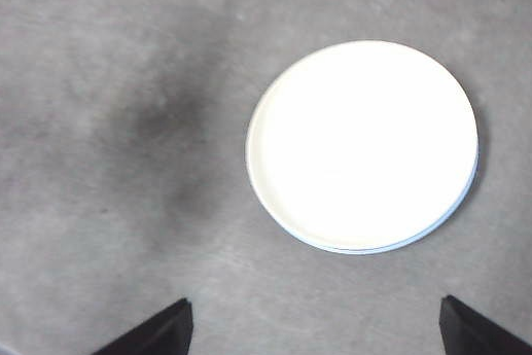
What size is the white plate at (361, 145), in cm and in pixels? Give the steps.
Actual size ~ 20.9 cm
Edges: (249, 176), (475, 119)
Apparent size = sqrt((475 - 249)**2 + (176 - 119)**2) = 233 px
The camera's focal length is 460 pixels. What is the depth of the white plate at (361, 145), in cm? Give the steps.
Distance from the camera = focal length * actual size / apparent size = 460 * 20.9 / 233 = 41.3 cm
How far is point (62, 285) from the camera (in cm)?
45.0
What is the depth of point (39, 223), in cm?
48.3
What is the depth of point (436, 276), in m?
0.38
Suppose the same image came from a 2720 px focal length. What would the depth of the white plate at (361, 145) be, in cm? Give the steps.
Distance from the camera = focal length * actual size / apparent size = 2720 * 20.9 / 233 = 244.0 cm
